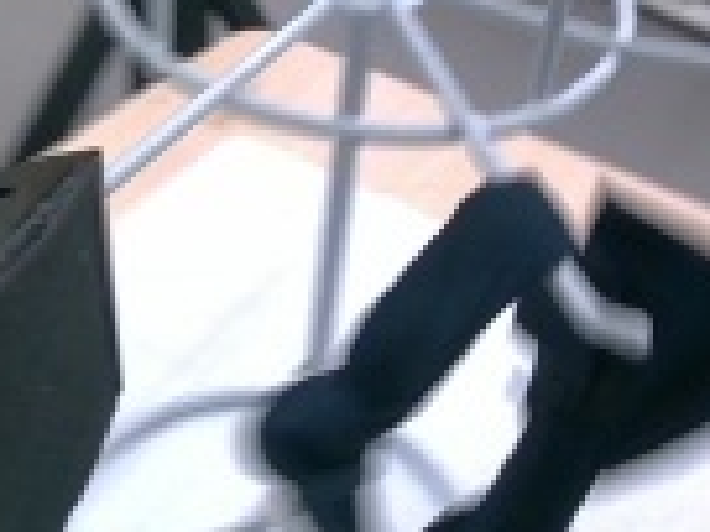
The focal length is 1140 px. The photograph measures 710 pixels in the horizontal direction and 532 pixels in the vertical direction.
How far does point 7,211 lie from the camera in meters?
0.087

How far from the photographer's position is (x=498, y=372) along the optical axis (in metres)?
0.418

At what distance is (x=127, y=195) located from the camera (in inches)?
18.59

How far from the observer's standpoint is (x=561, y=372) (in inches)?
8.33

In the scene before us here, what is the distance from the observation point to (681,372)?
217mm

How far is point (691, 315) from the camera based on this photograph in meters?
0.214

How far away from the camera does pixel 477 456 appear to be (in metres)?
0.389

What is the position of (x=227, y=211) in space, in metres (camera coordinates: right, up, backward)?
(-0.052, 0.023, -0.469)

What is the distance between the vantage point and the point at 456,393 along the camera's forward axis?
40.6cm

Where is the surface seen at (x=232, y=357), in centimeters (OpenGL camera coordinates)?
(-4.3, -3.2, -41.1)

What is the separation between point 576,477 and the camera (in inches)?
8.98
